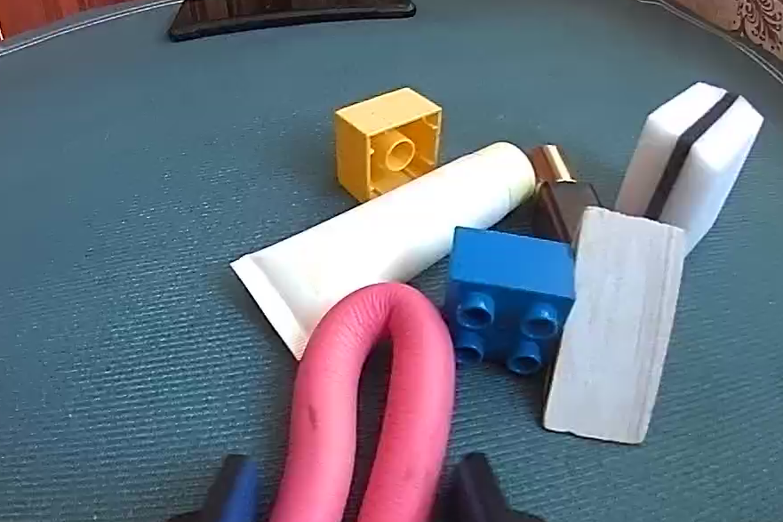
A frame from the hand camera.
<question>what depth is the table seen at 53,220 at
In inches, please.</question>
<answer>8 inches</answer>
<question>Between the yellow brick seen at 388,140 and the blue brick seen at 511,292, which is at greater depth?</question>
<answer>The yellow brick</answer>
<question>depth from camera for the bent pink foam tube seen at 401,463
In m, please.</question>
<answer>0.11 metres</answer>
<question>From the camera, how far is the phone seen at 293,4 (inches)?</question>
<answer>12 inches</answer>
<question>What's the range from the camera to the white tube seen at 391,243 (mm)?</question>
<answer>157 millimetres</answer>
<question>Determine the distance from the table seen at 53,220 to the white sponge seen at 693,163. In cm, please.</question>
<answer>23 centimetres</answer>
